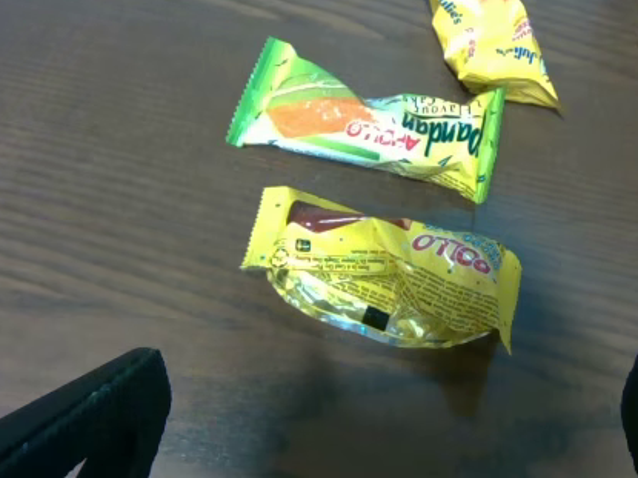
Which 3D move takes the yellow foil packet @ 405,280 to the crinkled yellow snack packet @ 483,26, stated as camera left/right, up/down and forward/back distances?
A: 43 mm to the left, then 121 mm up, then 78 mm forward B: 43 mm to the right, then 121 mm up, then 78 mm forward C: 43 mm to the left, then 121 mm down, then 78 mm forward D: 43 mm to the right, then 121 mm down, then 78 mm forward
B
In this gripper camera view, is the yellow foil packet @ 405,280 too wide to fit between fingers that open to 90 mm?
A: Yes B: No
B
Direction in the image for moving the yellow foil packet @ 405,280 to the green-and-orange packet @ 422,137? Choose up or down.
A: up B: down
A
